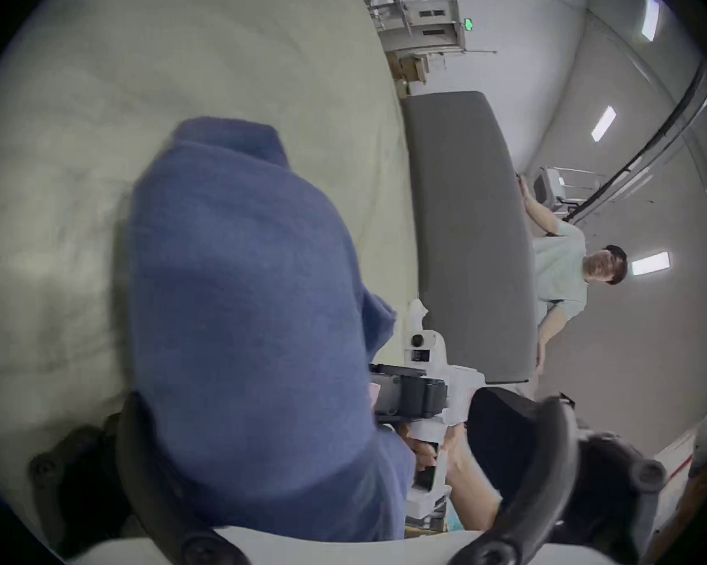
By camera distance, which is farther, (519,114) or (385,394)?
(519,114)

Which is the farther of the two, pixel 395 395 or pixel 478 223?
pixel 478 223

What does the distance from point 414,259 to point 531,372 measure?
2.206 feet

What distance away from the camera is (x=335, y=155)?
188 millimetres

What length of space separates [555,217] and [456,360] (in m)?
0.877

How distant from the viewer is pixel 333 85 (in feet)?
0.605

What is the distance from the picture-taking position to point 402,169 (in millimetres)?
678

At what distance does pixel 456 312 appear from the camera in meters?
0.853

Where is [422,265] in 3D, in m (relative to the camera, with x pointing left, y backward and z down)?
(-0.279, -0.922, -0.068)

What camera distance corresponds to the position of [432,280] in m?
0.900

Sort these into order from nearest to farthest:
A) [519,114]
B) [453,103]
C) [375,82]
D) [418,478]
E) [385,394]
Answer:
1. [385,394]
2. [418,478]
3. [375,82]
4. [453,103]
5. [519,114]

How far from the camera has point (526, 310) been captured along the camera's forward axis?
75.1 cm

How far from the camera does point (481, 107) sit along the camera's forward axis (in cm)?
88.8

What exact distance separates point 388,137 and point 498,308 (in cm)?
72.8

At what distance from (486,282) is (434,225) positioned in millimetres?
314

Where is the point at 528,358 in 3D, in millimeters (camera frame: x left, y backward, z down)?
(-689, -725, 302)

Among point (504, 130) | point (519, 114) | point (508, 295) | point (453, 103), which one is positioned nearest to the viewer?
point (508, 295)

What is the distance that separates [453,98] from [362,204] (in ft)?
4.175

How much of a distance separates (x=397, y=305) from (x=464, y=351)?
53.9 cm

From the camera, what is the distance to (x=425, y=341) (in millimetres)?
248

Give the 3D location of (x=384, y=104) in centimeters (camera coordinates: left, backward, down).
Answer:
(-7.9, -48.1, -45.2)

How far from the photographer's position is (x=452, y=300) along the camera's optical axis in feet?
2.833

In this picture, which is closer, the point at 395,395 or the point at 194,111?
the point at 194,111
